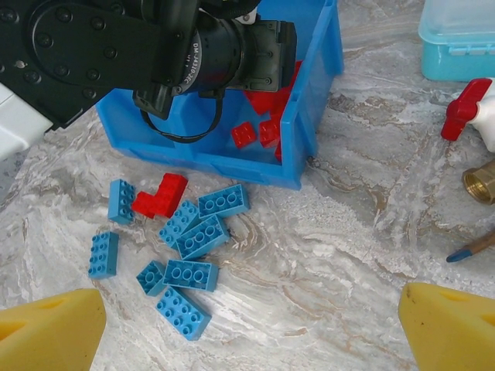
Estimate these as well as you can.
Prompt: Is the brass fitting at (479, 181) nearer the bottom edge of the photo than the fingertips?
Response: no

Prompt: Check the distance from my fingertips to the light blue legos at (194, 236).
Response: 314 mm

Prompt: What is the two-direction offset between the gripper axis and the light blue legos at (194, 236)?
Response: 71 mm left / 157 mm down

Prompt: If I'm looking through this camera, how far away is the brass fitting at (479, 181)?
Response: 299 mm

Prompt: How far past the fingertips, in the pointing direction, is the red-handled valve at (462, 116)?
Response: 240 mm

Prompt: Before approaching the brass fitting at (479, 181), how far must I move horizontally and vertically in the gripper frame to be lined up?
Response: 231 mm right / 52 mm down

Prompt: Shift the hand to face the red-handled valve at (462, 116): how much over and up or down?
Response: 221 mm right / 5 mm up

